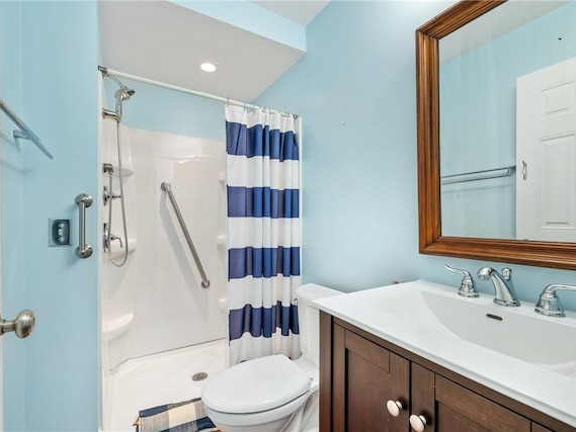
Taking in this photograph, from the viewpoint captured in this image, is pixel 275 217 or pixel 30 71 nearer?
pixel 30 71

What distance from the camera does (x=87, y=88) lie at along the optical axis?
1198mm

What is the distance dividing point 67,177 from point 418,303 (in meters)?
1.48

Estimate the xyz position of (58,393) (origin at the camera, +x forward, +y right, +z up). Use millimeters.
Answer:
(1151, -959, -739)

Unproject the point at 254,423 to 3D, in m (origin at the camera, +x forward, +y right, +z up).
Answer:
(1.06, -0.13, -0.79)

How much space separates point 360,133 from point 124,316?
6.69ft

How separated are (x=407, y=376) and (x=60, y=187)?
140 centimetres

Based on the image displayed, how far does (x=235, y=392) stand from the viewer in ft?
3.77

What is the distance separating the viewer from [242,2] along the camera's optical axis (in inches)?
64.5

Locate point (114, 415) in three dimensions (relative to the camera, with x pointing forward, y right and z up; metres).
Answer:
(1.53, -0.95, -1.10)

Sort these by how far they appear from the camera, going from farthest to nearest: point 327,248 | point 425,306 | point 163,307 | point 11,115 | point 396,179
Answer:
1. point 163,307
2. point 327,248
3. point 396,179
4. point 425,306
5. point 11,115

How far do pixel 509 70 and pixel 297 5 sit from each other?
50.1 inches

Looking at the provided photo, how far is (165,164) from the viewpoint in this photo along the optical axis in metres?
2.24

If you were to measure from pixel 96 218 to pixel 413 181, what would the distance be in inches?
55.6

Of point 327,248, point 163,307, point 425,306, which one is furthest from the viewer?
point 163,307

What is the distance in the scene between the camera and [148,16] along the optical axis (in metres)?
1.51

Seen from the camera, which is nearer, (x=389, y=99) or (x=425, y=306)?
(x=425, y=306)

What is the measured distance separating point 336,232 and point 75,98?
139cm

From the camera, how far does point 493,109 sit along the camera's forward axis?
3.22ft

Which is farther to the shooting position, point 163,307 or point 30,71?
point 163,307

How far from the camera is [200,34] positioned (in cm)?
167

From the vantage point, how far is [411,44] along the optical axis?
122 centimetres

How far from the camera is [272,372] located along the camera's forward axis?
1.30 meters
